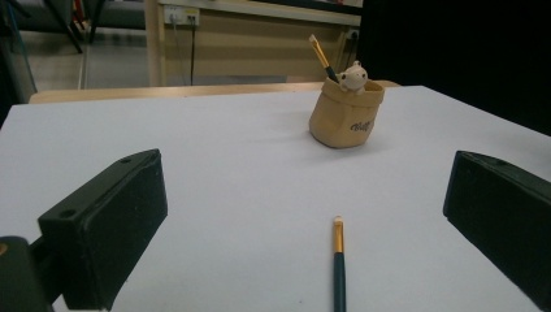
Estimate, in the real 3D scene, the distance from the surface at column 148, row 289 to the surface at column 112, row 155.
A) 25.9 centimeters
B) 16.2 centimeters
B
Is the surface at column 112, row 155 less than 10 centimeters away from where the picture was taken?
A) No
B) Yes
A
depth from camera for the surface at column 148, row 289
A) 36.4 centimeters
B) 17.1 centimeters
B
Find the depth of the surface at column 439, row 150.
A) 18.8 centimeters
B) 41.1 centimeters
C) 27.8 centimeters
B
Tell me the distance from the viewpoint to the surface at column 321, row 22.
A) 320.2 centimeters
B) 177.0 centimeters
B
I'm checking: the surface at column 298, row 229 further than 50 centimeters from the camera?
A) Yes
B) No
B
